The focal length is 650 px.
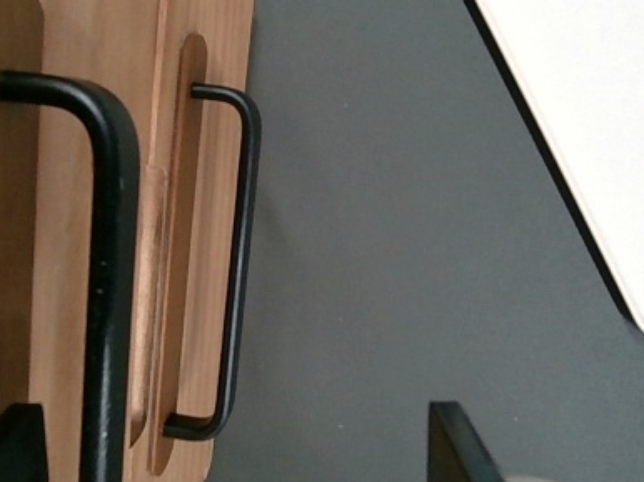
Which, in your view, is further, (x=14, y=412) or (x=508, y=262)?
(x=508, y=262)

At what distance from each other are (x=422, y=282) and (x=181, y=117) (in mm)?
212

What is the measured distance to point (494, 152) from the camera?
0.402 metres

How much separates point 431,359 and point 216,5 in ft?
0.858

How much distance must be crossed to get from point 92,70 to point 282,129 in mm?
224

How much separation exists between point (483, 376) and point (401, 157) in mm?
152

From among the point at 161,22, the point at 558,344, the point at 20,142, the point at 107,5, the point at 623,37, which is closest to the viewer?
the point at 20,142

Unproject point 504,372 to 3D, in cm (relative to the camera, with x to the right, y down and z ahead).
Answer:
(11.7, 8.4, 43.1)

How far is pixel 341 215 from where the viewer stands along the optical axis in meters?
0.421

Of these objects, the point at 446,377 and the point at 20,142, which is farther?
the point at 446,377

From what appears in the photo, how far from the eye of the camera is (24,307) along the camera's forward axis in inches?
6.46

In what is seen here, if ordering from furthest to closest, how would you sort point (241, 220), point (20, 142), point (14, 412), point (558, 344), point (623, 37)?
point (558, 344), point (623, 37), point (241, 220), point (20, 142), point (14, 412)

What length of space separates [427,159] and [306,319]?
0.133 meters

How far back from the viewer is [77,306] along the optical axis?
20.1 centimetres

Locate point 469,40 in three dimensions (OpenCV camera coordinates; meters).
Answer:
(0.089, -0.122, 0.389)

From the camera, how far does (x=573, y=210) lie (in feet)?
1.324

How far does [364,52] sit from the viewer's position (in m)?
0.397

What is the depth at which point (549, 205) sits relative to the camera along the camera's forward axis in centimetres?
40.5

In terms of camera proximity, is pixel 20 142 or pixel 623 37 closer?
pixel 20 142

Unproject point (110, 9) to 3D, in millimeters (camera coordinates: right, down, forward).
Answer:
(-69, -76, 201)

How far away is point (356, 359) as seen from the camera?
440 mm

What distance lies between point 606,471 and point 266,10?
36.7 cm

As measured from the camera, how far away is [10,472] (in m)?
0.120
